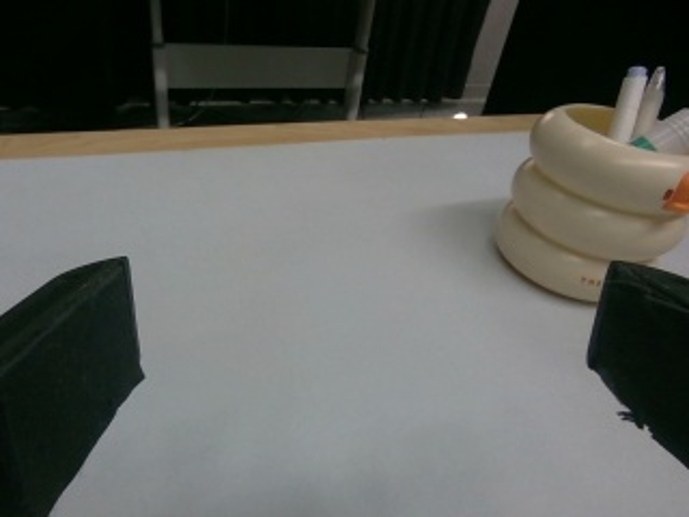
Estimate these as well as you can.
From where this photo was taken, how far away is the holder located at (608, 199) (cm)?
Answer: approximately 26.1 centimetres
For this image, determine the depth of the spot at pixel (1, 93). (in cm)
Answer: approximately 153.5 centimetres
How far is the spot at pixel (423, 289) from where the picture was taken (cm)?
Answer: approximately 28.9 centimetres
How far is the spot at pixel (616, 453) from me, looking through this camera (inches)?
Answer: approximately 8.5 inches
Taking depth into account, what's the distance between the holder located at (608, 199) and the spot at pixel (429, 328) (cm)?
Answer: approximately 11.9 centimetres
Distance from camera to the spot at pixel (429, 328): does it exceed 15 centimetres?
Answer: yes
